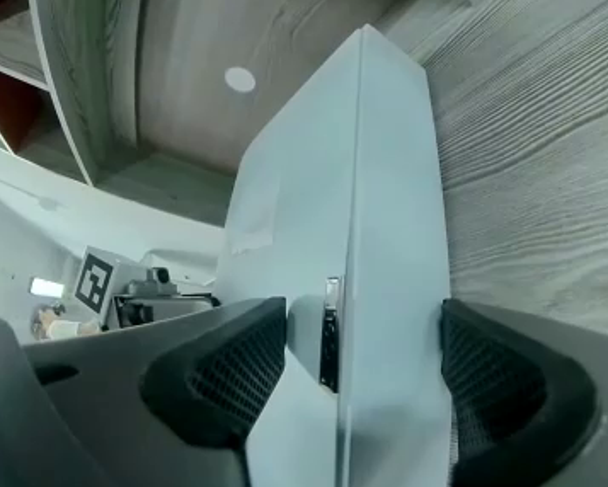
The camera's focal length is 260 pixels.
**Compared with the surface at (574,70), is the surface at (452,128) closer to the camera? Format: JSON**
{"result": false}

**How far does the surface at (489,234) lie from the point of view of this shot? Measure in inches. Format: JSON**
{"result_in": 3.9}

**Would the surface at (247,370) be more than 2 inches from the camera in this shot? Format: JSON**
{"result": true}

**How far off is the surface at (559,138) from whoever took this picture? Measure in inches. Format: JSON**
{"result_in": 2.7}

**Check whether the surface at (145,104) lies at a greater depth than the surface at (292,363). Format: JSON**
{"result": true}

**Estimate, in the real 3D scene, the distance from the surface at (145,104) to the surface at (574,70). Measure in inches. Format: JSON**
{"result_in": 23.0}

